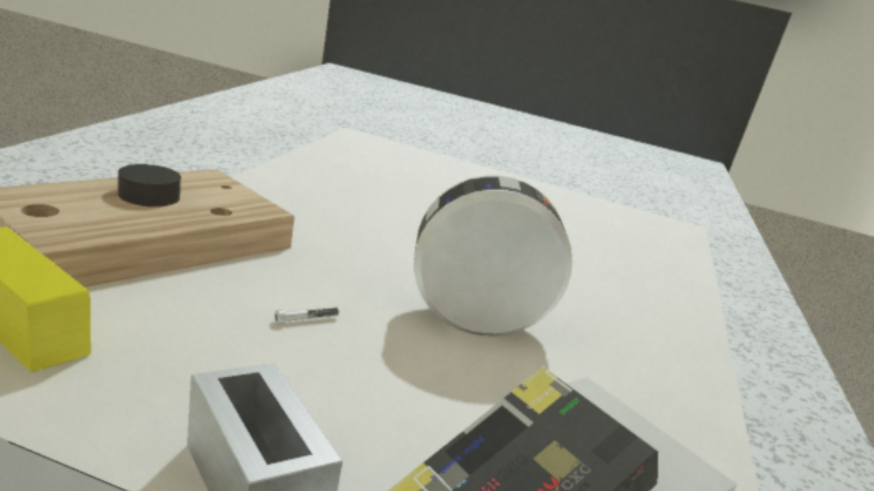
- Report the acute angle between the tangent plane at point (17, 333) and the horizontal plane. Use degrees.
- 90°
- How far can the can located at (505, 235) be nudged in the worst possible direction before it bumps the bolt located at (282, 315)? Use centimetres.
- 4 cm
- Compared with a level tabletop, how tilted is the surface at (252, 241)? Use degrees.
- 90°
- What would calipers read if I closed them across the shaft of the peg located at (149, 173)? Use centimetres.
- 3 cm
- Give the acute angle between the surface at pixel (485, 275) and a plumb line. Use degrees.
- 0°
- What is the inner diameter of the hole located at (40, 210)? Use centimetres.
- 2 cm
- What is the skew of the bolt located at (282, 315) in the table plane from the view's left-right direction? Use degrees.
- 32°
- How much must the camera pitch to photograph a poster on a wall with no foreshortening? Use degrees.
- 22°
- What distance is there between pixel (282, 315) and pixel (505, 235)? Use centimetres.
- 12 cm
